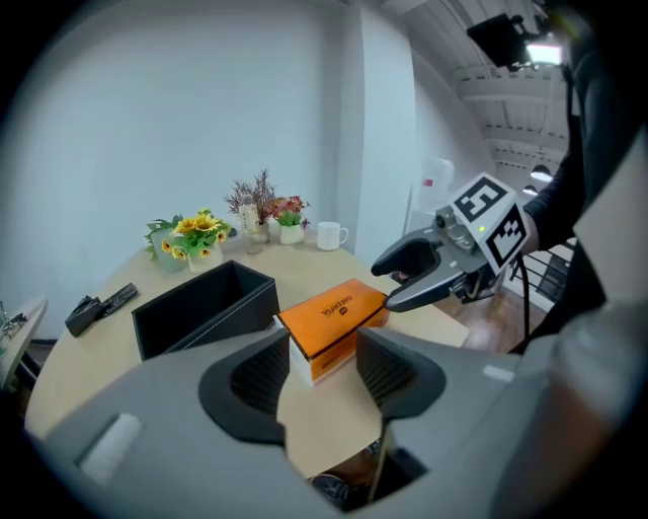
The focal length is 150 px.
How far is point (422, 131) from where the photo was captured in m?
1.248

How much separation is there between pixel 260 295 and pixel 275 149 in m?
0.968

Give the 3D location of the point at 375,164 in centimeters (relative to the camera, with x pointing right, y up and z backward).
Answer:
(32.5, 59.2, -87.0)

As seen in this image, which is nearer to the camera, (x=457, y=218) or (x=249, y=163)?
(x=457, y=218)

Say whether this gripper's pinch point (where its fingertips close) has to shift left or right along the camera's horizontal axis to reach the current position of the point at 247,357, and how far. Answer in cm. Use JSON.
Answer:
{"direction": "left", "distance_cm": 4.3}

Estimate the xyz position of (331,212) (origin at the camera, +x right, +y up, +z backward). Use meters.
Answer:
(0.057, 0.357, -1.197)

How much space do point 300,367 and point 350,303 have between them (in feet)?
0.375

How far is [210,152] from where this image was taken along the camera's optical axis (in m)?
0.648

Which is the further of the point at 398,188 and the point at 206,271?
the point at 398,188

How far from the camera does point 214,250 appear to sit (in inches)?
16.42

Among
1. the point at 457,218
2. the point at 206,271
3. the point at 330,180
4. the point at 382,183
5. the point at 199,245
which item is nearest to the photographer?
the point at 457,218

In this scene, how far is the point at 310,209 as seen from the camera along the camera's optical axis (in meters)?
1.102

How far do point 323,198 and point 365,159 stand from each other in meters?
0.412

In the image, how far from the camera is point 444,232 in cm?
16.4

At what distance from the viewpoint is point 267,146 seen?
787mm

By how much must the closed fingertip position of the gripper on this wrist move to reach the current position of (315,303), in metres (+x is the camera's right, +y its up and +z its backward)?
(-0.021, -0.014, -0.105)

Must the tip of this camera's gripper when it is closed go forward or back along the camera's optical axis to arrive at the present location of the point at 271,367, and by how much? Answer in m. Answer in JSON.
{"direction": "back", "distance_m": 0.035}

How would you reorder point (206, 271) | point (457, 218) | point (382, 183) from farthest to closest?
1. point (382, 183)
2. point (206, 271)
3. point (457, 218)

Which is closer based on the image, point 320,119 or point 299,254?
point 299,254

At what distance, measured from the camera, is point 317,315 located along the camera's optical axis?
0.194 metres

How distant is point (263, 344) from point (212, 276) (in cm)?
25.2

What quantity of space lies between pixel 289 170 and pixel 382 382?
109.3 centimetres

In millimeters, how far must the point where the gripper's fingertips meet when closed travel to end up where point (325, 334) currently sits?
70

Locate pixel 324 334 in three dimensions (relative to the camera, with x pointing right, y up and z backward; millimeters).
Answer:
(0, -91, -169)

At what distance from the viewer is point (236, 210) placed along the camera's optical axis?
21.01 inches

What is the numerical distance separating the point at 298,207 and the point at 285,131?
633 mm

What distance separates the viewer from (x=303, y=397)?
0.505 feet
